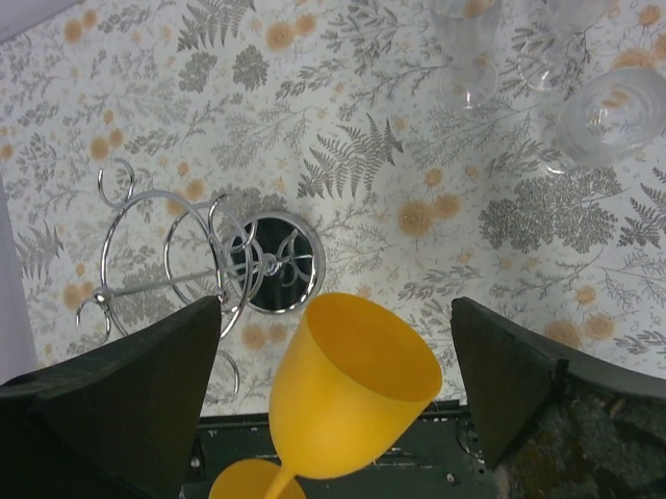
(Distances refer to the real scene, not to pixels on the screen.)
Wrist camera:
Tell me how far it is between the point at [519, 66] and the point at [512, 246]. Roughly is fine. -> About 8 in
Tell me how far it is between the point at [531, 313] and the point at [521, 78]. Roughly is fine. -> About 11 in
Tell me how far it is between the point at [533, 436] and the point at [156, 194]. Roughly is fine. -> About 26 in
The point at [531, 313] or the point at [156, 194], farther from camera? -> The point at [156, 194]
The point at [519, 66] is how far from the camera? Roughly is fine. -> About 18 in
